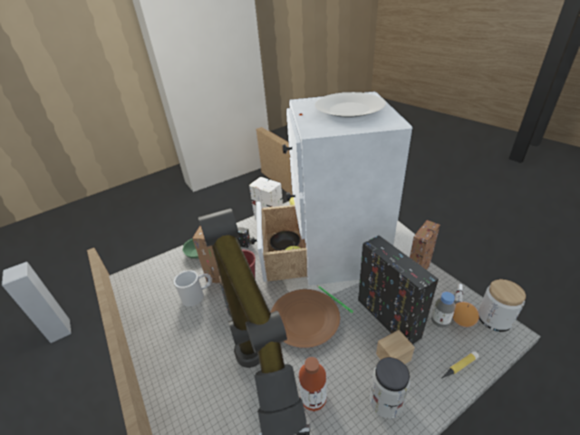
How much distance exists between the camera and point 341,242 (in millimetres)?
948

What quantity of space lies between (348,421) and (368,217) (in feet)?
1.593

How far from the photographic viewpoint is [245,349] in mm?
814

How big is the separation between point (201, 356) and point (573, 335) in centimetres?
182.9

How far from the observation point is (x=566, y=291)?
1.878 m

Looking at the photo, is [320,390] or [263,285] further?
[263,285]

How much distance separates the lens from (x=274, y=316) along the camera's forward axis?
2.073ft

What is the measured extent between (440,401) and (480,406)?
92.6 cm

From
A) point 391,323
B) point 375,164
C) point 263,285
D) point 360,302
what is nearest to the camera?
point 375,164

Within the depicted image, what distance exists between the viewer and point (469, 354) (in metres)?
0.812

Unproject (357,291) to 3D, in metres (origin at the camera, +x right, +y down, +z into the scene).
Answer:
(0.204, 0.223, 1.011)

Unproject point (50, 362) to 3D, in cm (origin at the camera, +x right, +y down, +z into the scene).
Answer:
(-124.4, 75.0, 173.7)

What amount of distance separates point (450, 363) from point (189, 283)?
0.753 m

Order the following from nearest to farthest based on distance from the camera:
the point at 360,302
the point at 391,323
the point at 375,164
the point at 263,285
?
the point at 375,164, the point at 391,323, the point at 360,302, the point at 263,285

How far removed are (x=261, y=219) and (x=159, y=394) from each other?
0.566 m

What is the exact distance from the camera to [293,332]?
90.7 cm

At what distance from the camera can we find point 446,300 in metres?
0.843

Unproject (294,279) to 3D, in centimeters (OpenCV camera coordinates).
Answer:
(1.6, 19.7, 106.5)

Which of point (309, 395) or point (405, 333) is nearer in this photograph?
point (309, 395)

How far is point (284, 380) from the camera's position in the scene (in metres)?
0.593

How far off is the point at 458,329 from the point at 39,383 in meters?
1.912

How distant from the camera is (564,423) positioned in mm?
1357

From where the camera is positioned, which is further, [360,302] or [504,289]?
[360,302]
